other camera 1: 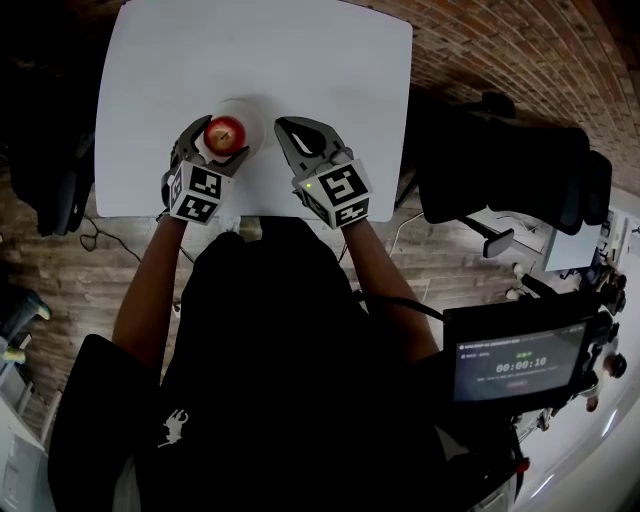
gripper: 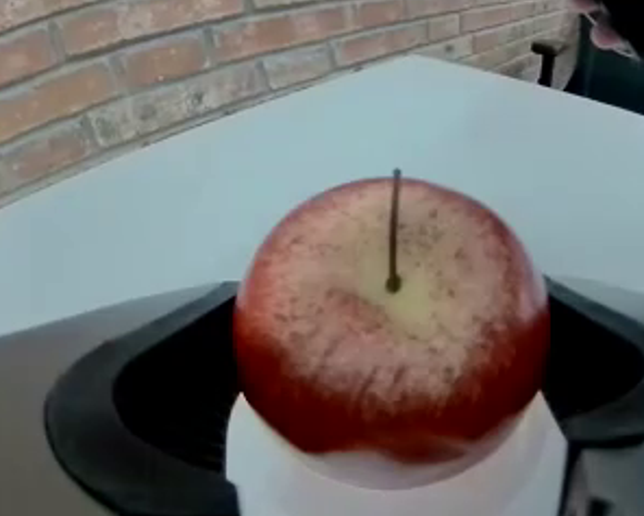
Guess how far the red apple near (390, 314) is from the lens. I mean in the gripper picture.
approximately 81 mm
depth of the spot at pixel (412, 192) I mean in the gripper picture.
approximately 94 mm
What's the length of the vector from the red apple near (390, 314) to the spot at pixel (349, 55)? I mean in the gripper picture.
approximately 510 mm
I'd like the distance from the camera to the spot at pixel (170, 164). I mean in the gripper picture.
approximately 365 mm
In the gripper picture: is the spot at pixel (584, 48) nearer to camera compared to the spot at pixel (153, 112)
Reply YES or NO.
NO
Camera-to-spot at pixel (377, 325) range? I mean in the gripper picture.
approximately 80 mm
